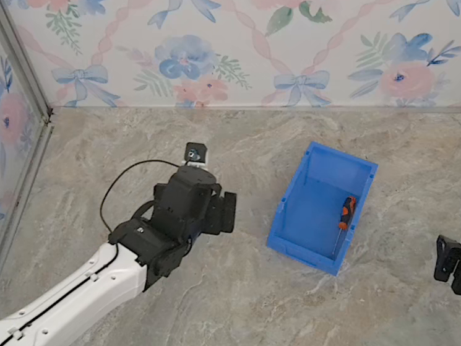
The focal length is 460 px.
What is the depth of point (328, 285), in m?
0.927
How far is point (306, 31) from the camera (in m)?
1.082
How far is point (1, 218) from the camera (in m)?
1.070
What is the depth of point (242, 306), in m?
0.902
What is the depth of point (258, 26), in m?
1.068
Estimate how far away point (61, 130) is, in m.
1.185
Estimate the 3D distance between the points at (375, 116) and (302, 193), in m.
0.328
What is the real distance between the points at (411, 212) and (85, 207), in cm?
72.9
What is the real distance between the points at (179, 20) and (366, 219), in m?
0.616
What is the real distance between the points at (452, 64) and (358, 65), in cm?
23.1
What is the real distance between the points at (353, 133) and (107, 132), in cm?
62.9
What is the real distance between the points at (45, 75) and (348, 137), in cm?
78.7
